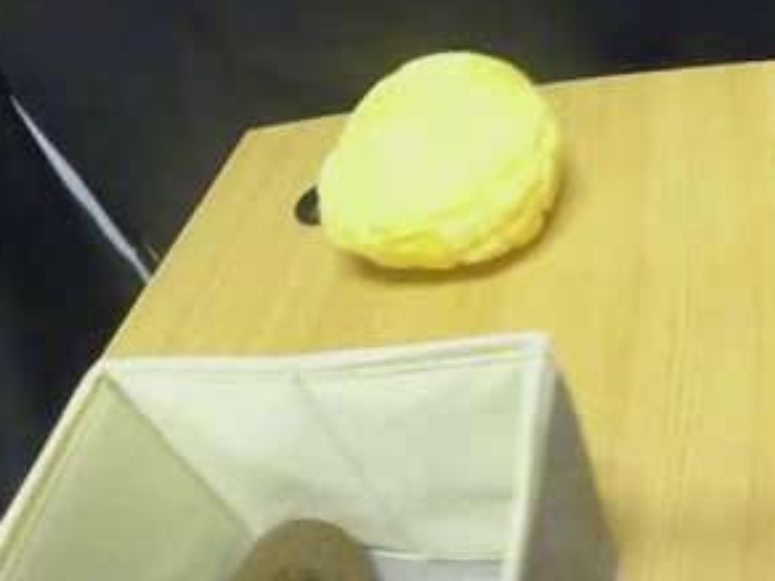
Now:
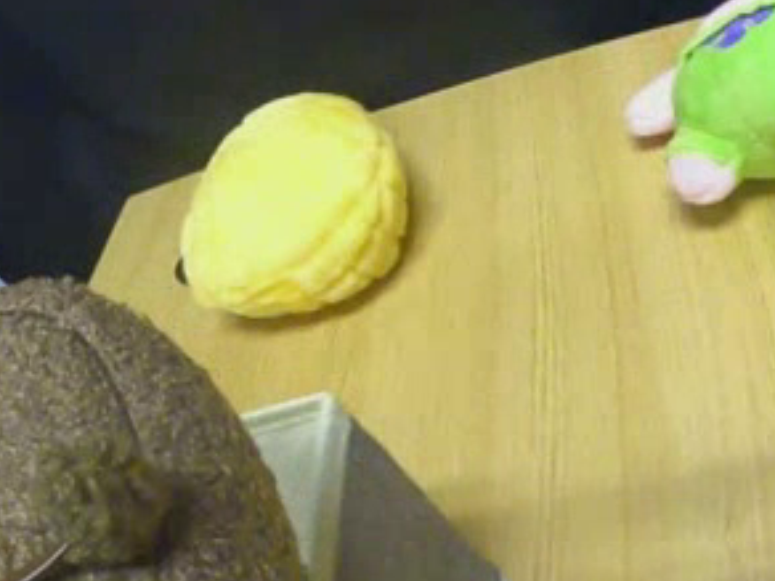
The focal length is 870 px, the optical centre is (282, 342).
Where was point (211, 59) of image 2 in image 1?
[353, 11]
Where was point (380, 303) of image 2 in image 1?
[514, 273]
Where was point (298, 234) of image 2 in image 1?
[453, 188]
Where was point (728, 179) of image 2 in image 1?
out of view
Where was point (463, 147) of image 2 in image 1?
[614, 135]
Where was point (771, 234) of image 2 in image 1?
out of view
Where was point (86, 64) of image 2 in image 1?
out of view
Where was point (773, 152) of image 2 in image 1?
out of view
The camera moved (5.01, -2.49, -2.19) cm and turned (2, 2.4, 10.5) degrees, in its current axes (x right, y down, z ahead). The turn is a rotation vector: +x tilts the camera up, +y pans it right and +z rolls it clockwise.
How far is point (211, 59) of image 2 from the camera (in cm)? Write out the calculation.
Same point in image 1: (353, 11)
Lens distortion: too large to triangulate
Estimated depth ≈ 80.8 cm
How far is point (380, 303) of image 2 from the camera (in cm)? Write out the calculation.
Same point in image 1: (514, 273)
Lens distortion: too large to triangulate
Estimated depth ≈ 56.0 cm
